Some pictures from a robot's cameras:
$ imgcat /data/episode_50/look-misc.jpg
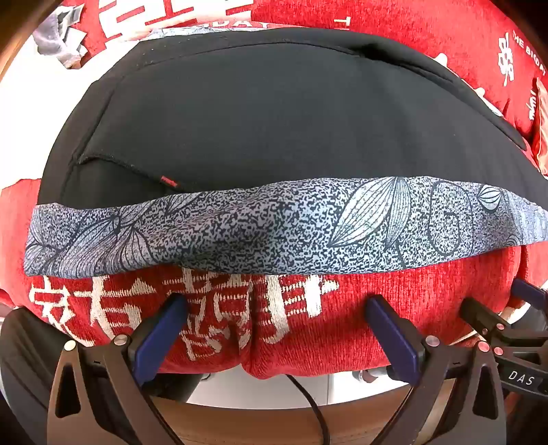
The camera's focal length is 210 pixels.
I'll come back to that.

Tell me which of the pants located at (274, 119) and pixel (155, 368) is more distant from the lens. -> pants located at (274, 119)
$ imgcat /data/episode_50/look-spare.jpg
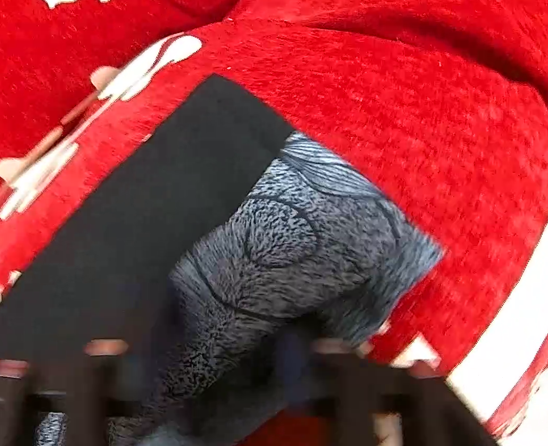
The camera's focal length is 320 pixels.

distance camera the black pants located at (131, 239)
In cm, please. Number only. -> 14
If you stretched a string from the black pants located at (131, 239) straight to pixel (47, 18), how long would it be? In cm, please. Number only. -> 38
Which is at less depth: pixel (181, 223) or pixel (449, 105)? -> pixel (181, 223)
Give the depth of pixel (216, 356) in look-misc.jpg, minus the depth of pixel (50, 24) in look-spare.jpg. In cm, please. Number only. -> -18
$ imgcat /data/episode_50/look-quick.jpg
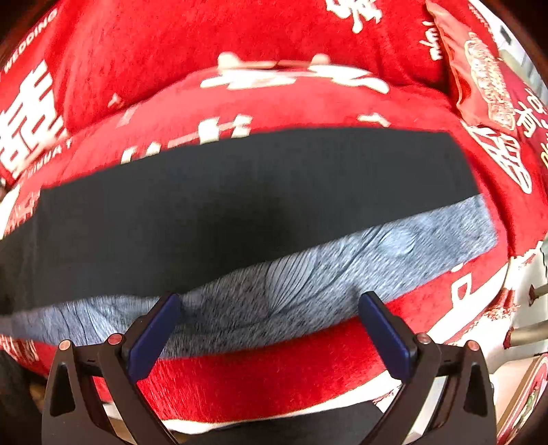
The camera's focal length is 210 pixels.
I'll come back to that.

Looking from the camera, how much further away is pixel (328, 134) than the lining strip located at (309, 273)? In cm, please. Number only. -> 4
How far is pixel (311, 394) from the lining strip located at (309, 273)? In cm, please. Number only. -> 8
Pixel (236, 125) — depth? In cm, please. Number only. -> 22
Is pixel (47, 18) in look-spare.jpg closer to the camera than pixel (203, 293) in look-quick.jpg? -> Nope
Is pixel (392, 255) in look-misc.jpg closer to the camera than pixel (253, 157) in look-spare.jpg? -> Yep
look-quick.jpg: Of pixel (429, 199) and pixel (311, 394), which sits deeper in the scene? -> pixel (429, 199)
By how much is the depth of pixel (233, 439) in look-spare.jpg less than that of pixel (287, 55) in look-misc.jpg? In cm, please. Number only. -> 2
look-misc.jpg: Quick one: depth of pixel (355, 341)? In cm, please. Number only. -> 10
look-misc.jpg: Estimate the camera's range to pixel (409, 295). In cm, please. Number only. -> 10
